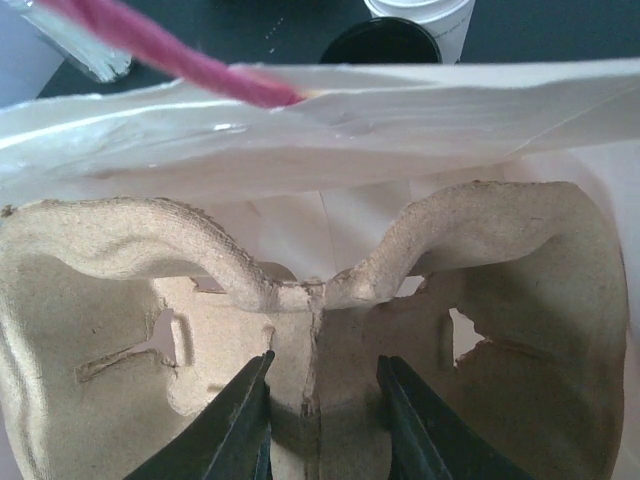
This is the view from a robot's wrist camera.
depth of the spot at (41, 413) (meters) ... 0.11
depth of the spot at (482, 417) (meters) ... 0.13
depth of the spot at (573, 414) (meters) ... 0.12
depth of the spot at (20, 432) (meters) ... 0.11
